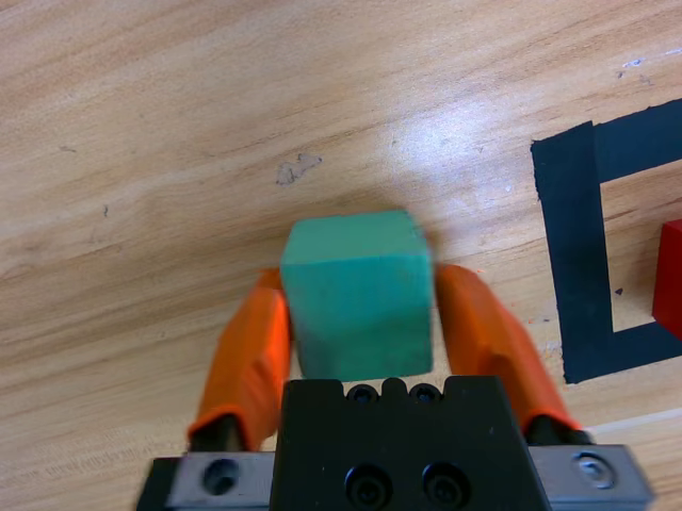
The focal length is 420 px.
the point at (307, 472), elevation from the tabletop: 3.8 inches.
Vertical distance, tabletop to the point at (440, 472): 3.8 inches.
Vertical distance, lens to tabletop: 5.6 inches.
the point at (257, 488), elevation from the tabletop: 3.7 inches.
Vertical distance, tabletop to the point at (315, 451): 3.7 inches.
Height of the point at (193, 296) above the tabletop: 0.0 inches.
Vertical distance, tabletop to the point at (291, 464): 3.8 inches.
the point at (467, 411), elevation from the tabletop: 3.4 inches.
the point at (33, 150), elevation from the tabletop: 0.0 inches.
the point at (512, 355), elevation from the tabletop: 2.5 inches.
